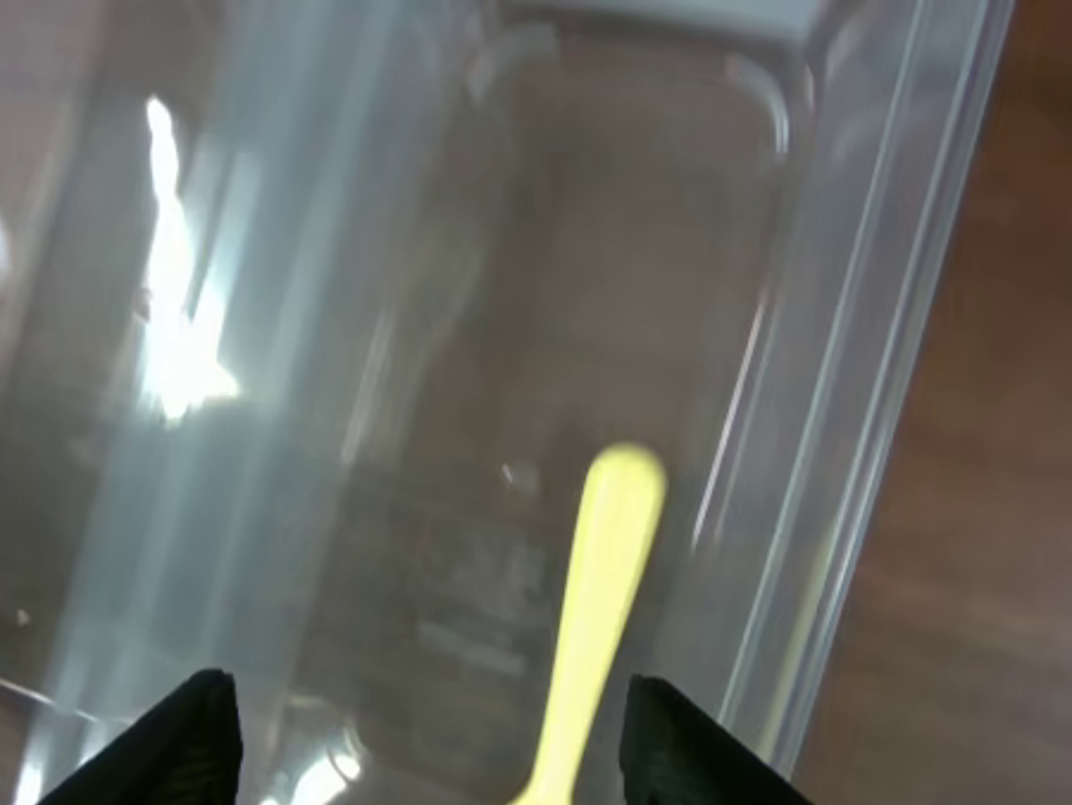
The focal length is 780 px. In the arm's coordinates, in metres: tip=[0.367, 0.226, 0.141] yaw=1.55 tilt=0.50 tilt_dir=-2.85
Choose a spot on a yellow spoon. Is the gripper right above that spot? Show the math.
Yellow spoon: pixel (596, 596)
Where the gripper would land: (509, 561)
Error right in the image: about 0.026 m
Error up in the image: about -0.008 m
Image right, in the arm's axes = (cos(yaw), sin(yaw)) = (cos(1.55), sin(1.55)) = (0.021, 1.000)
Image up, in the arm's axes = (-sin(yaw), cos(yaw)) = (-1.000, 0.021)
Move = error right * image right + error up * image up = 0.026 * (0.021, 1.000) + (-0.008) * (-1.000, 0.021) = (0.009, 0.026) m
Target = tip + move = (0.367, 0.226) + (0.009, 0.026) = (0.376, 0.252) m
Distance to move = sqrt(0.009^2 + 0.026^2) = 0.028 m
Lined up (within 0.02 m)? 0.028 >= 0.02, so no
